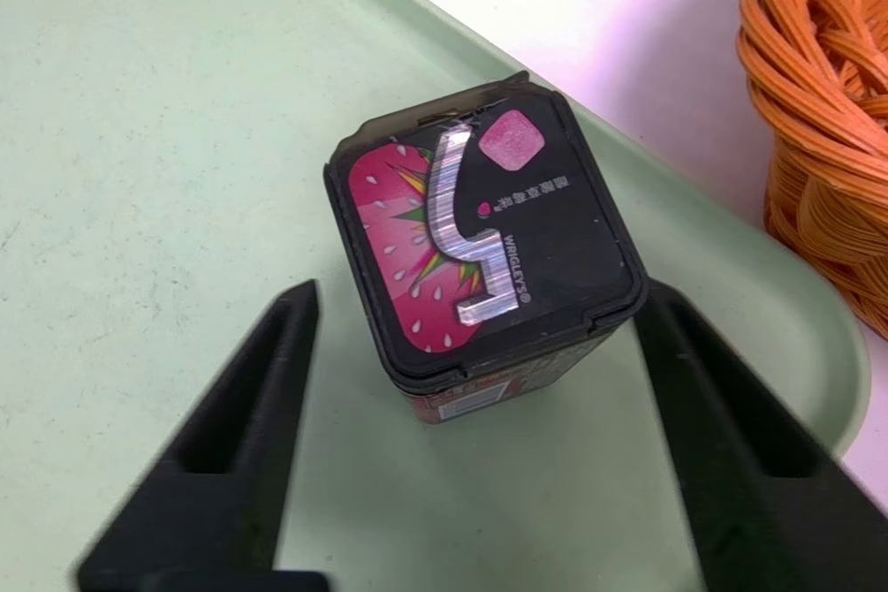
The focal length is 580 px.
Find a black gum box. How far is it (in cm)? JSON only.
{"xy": [496, 263], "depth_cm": 8.6}
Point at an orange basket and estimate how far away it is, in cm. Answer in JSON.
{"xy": [865, 67], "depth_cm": 8.4}
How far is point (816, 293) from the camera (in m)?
0.156
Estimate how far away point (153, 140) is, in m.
0.185
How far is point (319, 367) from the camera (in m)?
0.165
